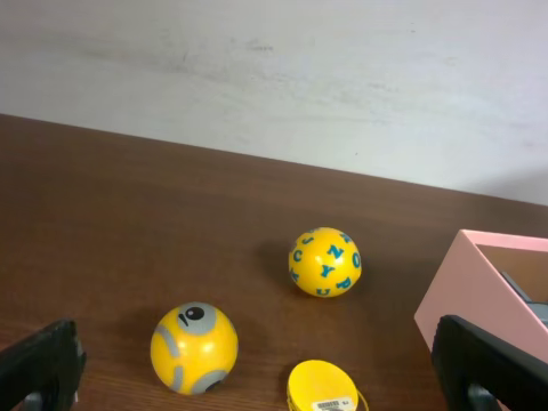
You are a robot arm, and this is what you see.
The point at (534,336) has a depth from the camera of 22.0 cm.
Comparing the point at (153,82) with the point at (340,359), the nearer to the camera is the point at (340,359).
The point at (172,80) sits 56.6 cm from the camera.
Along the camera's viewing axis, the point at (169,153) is 57.8 cm out.
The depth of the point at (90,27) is 53.4 cm.
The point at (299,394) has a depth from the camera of 25.3 cm.
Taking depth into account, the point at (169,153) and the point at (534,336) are 50.4 cm apart.
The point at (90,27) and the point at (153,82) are 11.5 cm apart.
